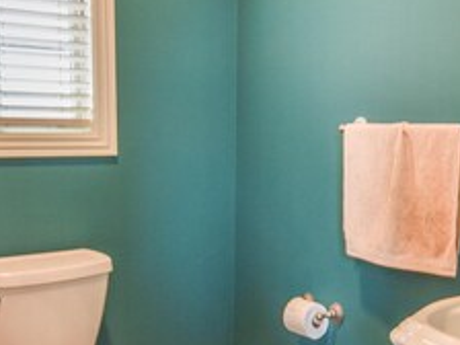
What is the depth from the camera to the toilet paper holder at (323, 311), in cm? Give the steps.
Edge pixels: (301, 298), (344, 310)
Physical size across the line of sight ≈ 14.5 cm
Apparent size = √((344 - 301)² + (310 - 298)²) = 45 px
Focal length ≈ 610 px
Depth = focal length × physical size / apparent size = 610 × 14.5 / 45 = 196.6 cm
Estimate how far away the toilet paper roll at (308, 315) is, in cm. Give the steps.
Edge pixels: (281, 318), (329, 318)
Physical size across the line of sight ≈ 15.1 cm
Apparent size = 329 - 281 = 48 px
Depth = focal length × physical size / apparent size = 610 × 15.1 / 48 = 191.9 cm
